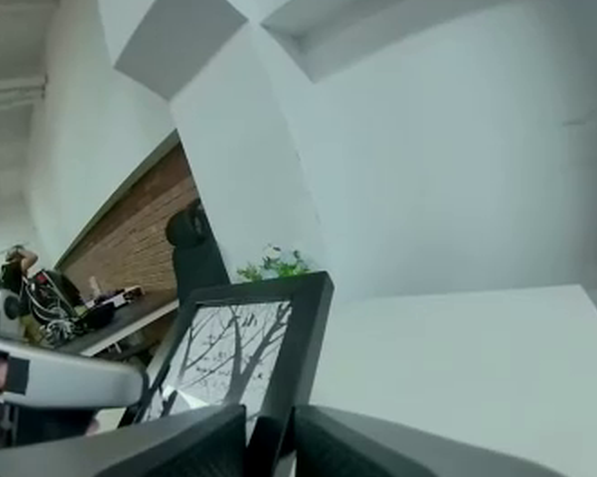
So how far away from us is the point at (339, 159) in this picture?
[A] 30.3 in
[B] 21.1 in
[A]
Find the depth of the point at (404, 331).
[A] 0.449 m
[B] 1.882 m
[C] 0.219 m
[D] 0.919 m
[A]
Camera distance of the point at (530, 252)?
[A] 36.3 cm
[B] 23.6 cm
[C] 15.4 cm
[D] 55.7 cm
[D]
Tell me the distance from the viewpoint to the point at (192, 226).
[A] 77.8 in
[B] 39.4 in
[B]
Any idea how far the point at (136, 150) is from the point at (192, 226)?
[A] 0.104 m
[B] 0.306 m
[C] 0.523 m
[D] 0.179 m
[C]
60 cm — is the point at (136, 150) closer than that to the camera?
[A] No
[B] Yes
[A]
